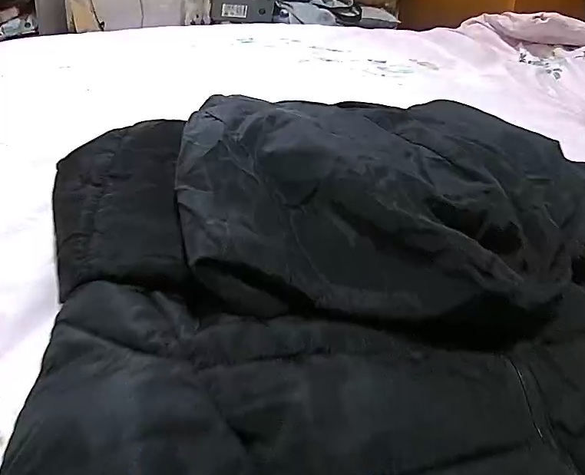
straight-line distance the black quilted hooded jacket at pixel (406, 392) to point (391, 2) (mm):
2061
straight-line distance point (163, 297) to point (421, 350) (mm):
135
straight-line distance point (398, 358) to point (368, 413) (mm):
38
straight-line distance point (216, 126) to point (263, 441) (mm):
220
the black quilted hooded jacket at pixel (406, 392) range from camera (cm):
19.9
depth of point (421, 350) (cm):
22.6
